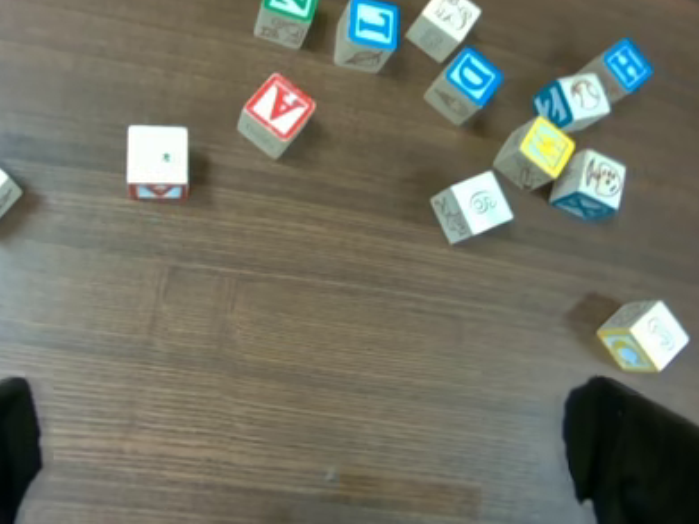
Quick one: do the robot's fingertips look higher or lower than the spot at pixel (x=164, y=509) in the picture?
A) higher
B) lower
A) higher
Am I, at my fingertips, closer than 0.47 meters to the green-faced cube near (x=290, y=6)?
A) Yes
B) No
A) Yes
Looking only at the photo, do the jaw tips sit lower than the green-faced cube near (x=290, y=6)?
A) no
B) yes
B) yes
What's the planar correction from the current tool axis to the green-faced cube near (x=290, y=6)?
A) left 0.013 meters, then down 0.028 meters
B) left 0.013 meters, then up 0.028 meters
B) left 0.013 meters, then up 0.028 meters
